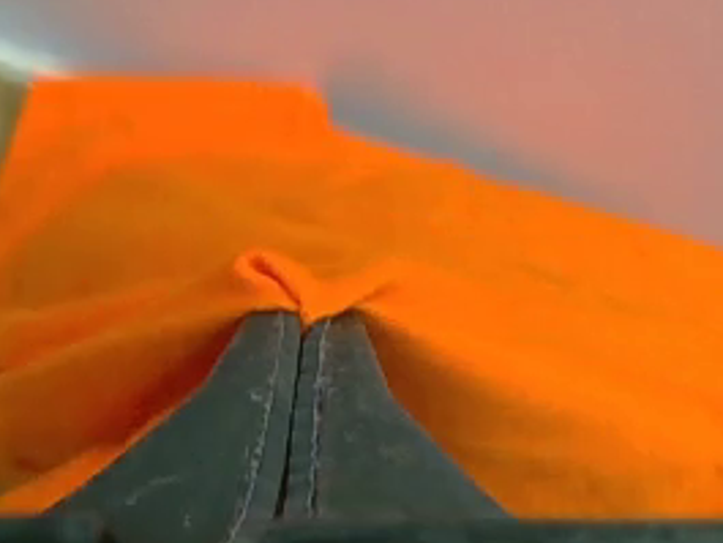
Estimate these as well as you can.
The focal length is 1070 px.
(1) Please report the distance between the lens and the spot at 473,162. Measure in centimeters. Round it. Number only.
Solution: 72
(2) Looking at this photo, would you say the spot at 350,9 is nearer to the camera than the spot at 345,432? Yes or no?
Solution: No
(3) Looking at this photo, is the spot at 129,61 farther from the camera than the spot at 306,320? Yes or no?
Solution: Yes
(4) distance from camera to the spot at 75,42 in centimeters? Round it. Number only.
Solution: 64
(5) Between the spot at 129,61 and the spot at 473,162, how far is it in centimeters? Round it. Number only.
Solution: 24
(6) In three-dimensional space, how far apart are the spot at 75,42 and the spot at 345,432 in centimeters? Round it. Number only.
Solution: 59
